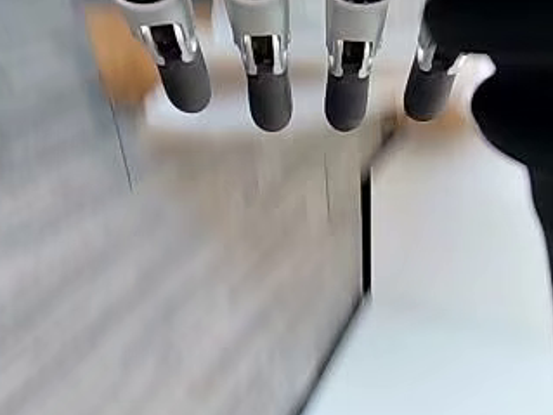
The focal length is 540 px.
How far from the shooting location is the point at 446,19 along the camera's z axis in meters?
0.06

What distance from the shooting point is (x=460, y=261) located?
176.4cm

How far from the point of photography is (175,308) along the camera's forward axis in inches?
43.39

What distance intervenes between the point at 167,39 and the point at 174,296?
0.98 meters

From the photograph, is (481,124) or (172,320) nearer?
(481,124)

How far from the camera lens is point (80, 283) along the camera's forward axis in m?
0.90

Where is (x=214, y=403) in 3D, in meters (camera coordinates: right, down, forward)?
(-0.145, 0.465, 1.289)

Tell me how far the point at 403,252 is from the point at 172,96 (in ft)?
5.78

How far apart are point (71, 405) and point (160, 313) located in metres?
0.22

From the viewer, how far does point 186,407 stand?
1197mm

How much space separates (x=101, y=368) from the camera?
0.96m

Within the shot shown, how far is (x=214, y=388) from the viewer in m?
1.27

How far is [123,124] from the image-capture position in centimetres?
92.5

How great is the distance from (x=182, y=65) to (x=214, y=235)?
1017 millimetres

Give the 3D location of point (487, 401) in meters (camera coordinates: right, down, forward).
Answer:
(0.646, 0.596, 1.566)

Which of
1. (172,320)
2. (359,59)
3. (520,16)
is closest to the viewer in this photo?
(520,16)

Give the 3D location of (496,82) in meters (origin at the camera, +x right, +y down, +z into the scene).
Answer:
(0.029, -0.016, 0.068)

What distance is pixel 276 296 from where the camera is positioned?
1464mm

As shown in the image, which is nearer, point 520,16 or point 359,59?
point 520,16

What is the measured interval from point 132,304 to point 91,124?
32.4cm

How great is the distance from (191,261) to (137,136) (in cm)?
28.5

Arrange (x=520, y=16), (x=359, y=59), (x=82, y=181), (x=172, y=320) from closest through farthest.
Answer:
(x=520, y=16) < (x=359, y=59) < (x=82, y=181) < (x=172, y=320)
